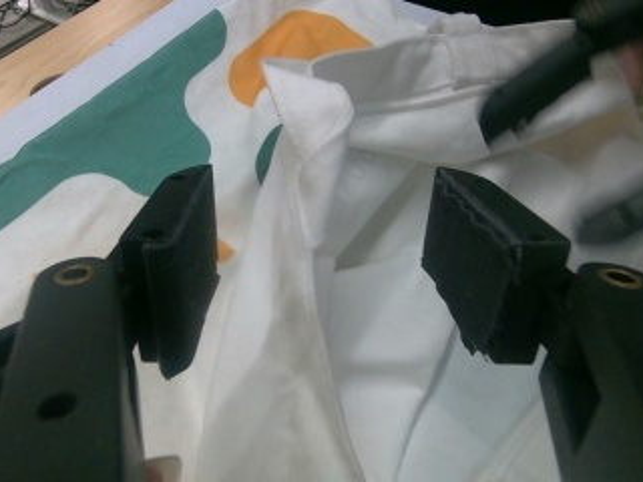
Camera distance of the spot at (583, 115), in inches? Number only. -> 9.8
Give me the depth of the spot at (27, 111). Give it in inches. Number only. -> 12.3
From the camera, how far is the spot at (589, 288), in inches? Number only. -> 2.9
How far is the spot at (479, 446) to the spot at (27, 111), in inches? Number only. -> 14.4
